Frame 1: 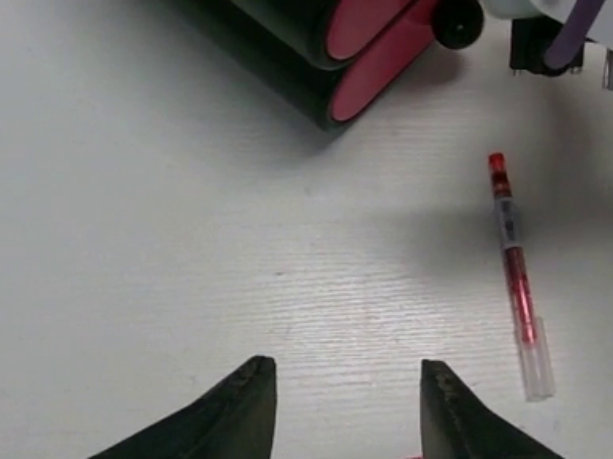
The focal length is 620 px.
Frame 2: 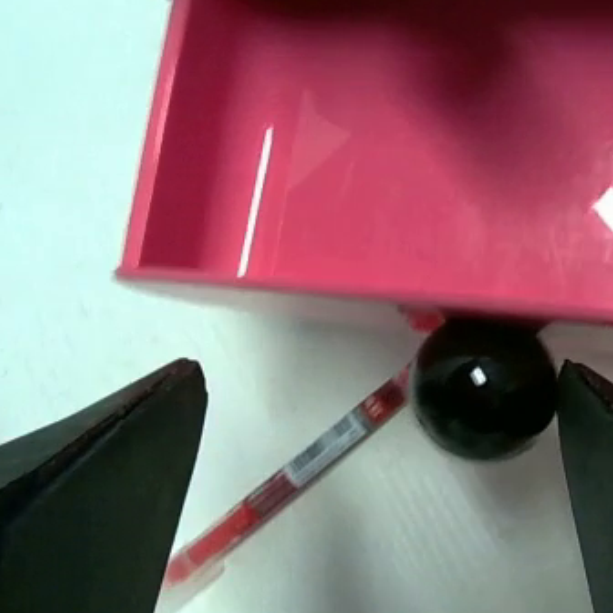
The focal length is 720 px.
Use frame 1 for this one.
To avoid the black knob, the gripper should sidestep left.
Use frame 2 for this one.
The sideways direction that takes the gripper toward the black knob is right.
